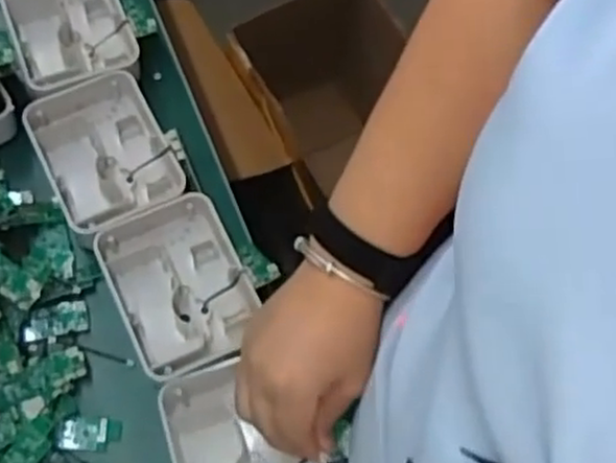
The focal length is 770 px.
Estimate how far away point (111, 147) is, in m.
0.623
